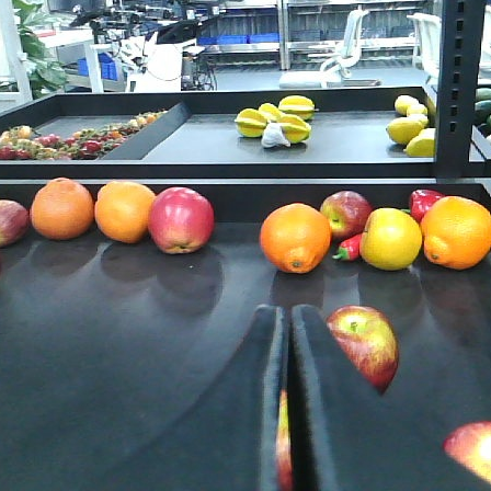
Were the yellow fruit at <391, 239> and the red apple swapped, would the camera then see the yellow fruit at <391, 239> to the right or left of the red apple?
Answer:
left
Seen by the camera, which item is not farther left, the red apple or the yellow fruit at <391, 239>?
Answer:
the yellow fruit
